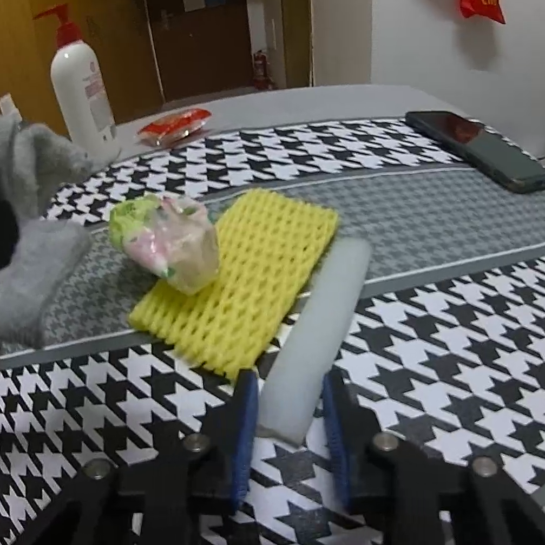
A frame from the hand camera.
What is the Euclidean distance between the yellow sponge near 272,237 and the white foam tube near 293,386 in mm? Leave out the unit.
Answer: 84
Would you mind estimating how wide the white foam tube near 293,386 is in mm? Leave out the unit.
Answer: 21
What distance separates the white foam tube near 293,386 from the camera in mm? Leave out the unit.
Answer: 124
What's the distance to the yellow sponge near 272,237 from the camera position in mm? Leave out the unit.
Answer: 175
